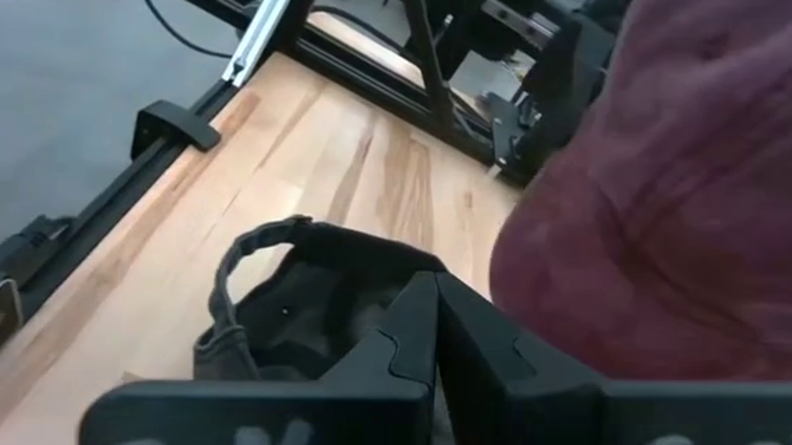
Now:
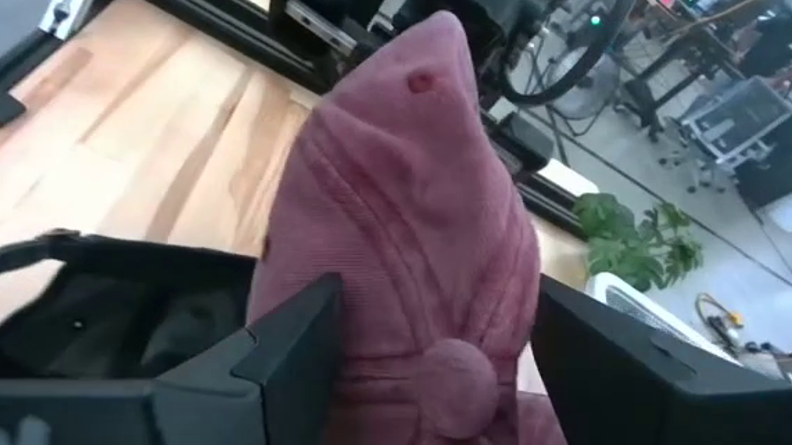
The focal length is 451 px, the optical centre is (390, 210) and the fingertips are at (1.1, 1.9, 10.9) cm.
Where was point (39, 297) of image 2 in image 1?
[274, 275]
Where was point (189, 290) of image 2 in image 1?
[374, 282]
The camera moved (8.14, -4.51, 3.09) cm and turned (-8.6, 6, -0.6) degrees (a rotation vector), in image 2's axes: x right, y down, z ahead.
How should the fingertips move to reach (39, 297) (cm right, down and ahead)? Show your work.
In image 1: (274, 275)
Lens distortion: small
Corrected for the turn = (274, 275) rotated by (8.6, -6, 0.6) degrees = (223, 206)
Shift in x = 223 − 39 = 184 px
Pixels from centre = 223 − 390 = -167 px
Depth = (focal length × move right − pixels from centre × move ahead) ÷ shift = (451 × 8.14 − (-167) × 3.09) ÷ 184 = (3671.14 − (-516.03)) ÷ 184 = 4187.17 ÷ 184 = 22.8 cm
Right of the camera ≈ -18.0 cm
Down from the camera ≈ 4.5 cm
From the fingertips = (right, down, depth) − fingertips = (-18.0, 4.5, 22.8) − (1.1, 1.9, 10.9) = (-19.1, 2.6, 11.9) cm
Between the fingers? no
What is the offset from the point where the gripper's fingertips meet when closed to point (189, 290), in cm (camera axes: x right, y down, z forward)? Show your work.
In image 1: (374, 282)
Lens distortion: small
Corrected for the turn = (374, 282) rotated by (8.6, -6, 0.6) degrees = (326, 214)
Shift in x = 326 − 189 = 137 px
Pixels from centre = 326 − 390 = -64 px
Depth = (focal length × move right − pixels from centre × move ahead) ÷ shift = (451 × 8.14 − (-64) × 3.09) ÷ 137 = (3671.14 − (-197.76)) ÷ 137 = 3868.9 ÷ 137 = 28.2 cm
Right of the camera ≈ -12.7 cm
Down from the camera ≈ 5.1 cm
From the fingertips = (right, down, depth) − fingertips = (-12.7, 5.1, 28.2) − (1.1, 1.9, 10.9) = (-13.8, 3.2, 17.3) cm
Between the fingers? no
